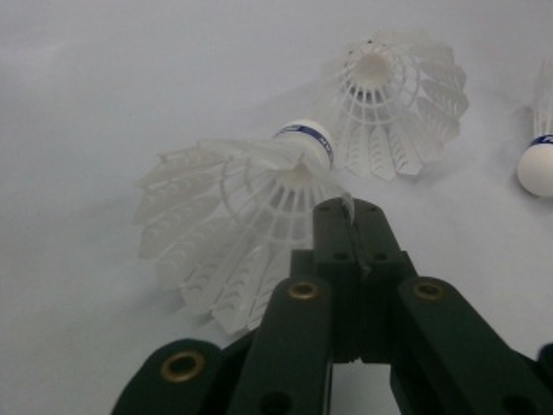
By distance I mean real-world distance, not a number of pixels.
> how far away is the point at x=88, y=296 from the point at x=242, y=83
122 mm
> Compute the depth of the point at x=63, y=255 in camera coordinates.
129 mm
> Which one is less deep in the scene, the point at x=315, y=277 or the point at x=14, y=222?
the point at x=315, y=277
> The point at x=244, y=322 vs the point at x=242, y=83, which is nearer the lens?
the point at x=244, y=322
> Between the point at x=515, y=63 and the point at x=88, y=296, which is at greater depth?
the point at x=515, y=63
